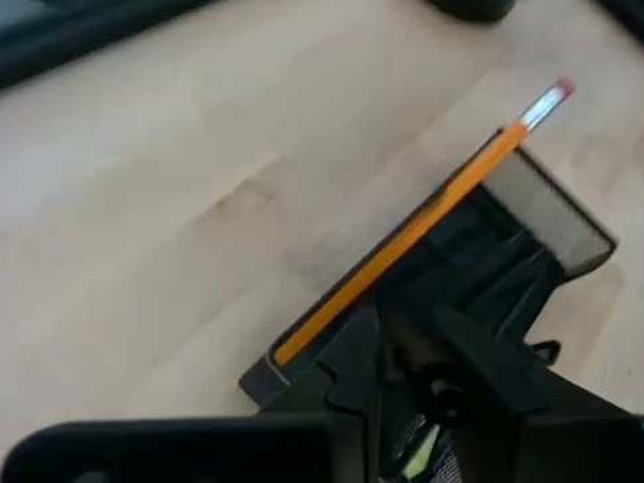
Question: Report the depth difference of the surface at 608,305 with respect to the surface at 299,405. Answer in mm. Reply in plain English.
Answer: 229 mm behind.

